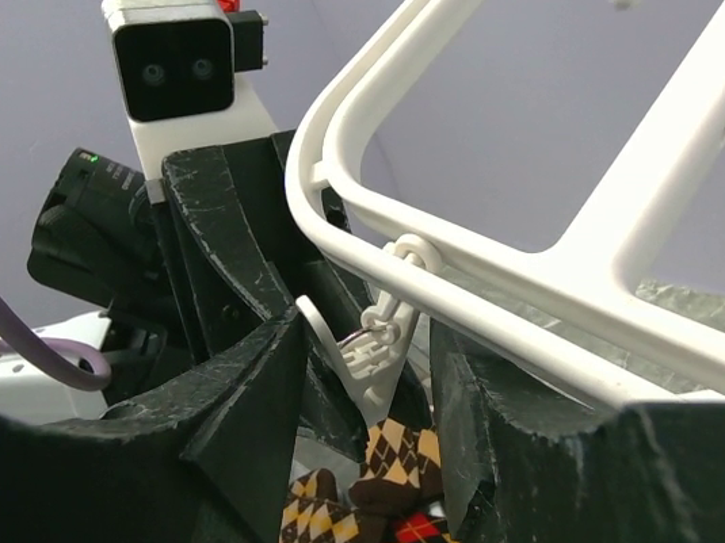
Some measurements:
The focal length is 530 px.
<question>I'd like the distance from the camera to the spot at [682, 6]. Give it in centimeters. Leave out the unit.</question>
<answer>45.5</answer>
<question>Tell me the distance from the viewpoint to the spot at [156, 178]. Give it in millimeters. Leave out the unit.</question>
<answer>208</answer>
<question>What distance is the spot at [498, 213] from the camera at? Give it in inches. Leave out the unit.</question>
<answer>32.9</answer>
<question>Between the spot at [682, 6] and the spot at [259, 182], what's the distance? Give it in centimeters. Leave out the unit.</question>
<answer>46.6</answer>
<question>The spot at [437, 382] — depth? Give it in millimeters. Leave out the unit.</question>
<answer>122</answer>
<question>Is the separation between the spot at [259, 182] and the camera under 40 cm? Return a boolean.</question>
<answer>True</answer>
